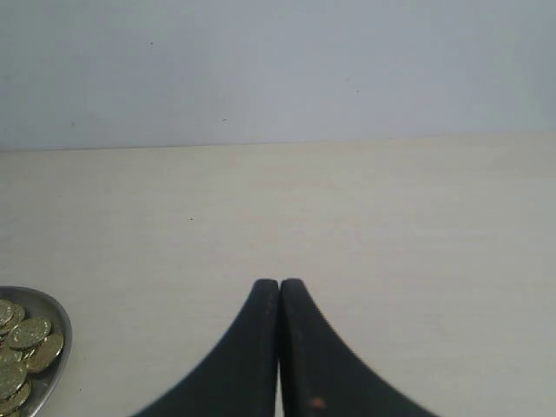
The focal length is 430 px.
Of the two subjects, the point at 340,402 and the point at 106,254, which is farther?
the point at 106,254

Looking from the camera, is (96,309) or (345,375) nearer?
(345,375)

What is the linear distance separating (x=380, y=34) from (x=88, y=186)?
1.447 ft

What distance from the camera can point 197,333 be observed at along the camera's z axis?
1.177ft

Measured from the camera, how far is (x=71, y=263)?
1.460ft

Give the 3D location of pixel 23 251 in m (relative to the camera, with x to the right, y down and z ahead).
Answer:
(-0.273, 0.063, 0.467)

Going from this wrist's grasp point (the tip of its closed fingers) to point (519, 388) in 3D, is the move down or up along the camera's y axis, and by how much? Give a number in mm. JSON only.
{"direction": "down", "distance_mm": 103}

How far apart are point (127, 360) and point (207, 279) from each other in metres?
0.102

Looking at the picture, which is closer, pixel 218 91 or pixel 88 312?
pixel 88 312

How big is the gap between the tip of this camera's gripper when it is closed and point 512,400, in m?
0.260

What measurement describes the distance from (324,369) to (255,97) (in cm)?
57.8

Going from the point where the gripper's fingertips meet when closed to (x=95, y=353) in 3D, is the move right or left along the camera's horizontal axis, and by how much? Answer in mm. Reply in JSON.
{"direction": "left", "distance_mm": 147}

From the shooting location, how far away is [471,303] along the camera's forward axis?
369 millimetres

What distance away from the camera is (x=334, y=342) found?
8.4 cm

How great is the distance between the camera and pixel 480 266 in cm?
40.8

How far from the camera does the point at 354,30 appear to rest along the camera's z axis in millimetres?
571

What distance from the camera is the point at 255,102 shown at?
2.064ft

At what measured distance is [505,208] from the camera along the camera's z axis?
48.6 cm

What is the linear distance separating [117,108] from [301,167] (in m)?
0.289

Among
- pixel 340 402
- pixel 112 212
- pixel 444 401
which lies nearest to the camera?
pixel 340 402

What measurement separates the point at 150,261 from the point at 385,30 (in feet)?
1.364

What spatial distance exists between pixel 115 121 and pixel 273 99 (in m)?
0.241

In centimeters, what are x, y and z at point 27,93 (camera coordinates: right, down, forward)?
(-36.2, -14.5, 62.9)

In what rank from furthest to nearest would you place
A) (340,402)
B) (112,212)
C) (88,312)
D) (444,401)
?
1. (112,212)
2. (88,312)
3. (444,401)
4. (340,402)

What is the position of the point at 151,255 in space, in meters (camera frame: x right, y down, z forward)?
(-0.130, 0.066, 0.449)

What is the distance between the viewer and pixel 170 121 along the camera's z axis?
64.9 centimetres

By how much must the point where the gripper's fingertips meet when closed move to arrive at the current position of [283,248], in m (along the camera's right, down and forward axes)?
(0.006, 0.025, 0.324)
